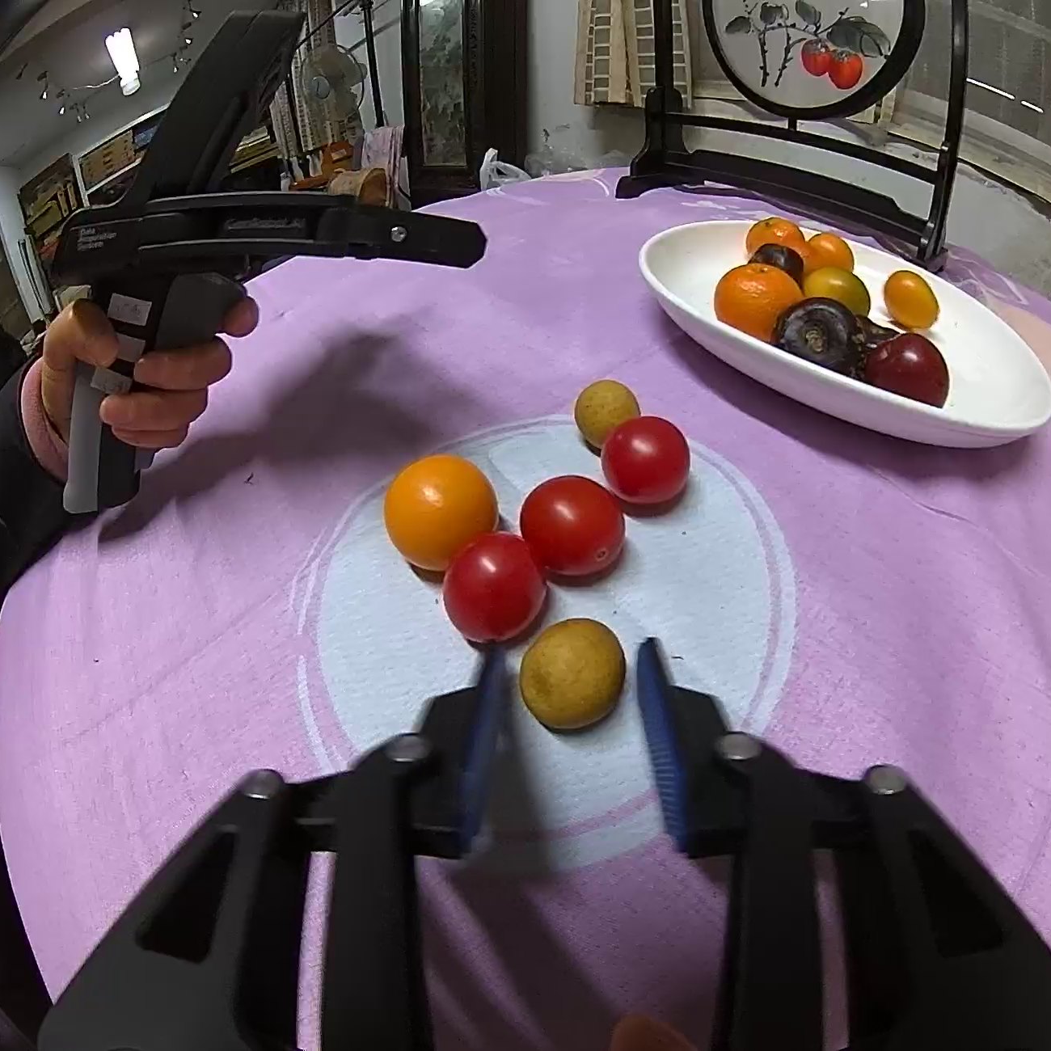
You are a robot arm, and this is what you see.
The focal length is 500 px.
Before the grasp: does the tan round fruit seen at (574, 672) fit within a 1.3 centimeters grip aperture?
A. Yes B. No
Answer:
B
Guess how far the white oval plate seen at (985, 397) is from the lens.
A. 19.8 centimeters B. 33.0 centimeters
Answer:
A
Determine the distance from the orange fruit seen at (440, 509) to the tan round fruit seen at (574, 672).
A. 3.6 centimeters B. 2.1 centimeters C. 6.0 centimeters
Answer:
C
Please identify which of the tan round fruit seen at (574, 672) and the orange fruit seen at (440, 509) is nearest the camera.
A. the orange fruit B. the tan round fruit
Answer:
B
